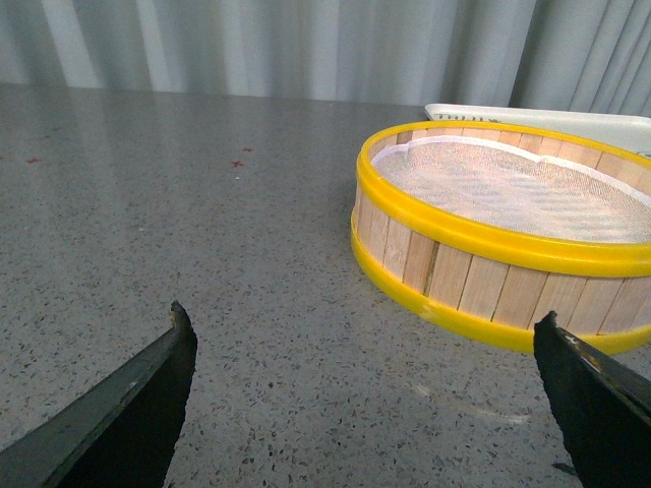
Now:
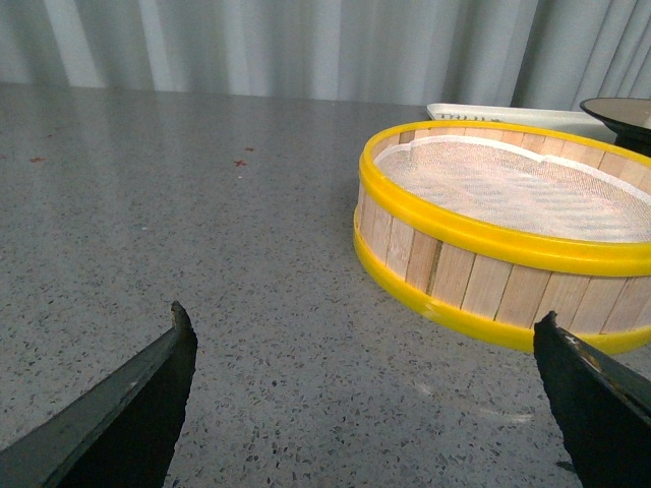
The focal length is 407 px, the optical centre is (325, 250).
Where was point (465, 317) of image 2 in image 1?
[462, 318]
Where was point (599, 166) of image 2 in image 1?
[597, 166]
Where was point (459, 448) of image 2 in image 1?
[455, 450]
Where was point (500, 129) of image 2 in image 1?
[498, 129]
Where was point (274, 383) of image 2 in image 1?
[270, 385]
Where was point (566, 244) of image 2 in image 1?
[562, 245]
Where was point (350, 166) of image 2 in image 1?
[348, 166]
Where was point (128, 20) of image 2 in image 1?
[126, 21]
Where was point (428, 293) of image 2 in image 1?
[425, 294]
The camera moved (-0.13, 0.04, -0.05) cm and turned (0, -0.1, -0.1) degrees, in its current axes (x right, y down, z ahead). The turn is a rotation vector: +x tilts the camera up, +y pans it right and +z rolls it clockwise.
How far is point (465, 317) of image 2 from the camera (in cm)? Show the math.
Same point in image 1: (462, 318)
Lens distortion: small
With the camera's turn undone = (462, 318) rotated by (0, 0.1, 0.1) degrees = (463, 318)
Parallax in x = 463 − 465 = -2 px, too small to triangulate
Estimated depth ≈ 22.0 cm
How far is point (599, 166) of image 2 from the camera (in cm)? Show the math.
Same point in image 1: (597, 166)
Lens distortion: small
With the camera's turn undone = (597, 166) rotated by (0, 0.1, 0.1) degrees = (598, 166)
Parallax in x = 598 − 599 = -1 px, too small to triangulate
Estimated depth ≈ 33.4 cm
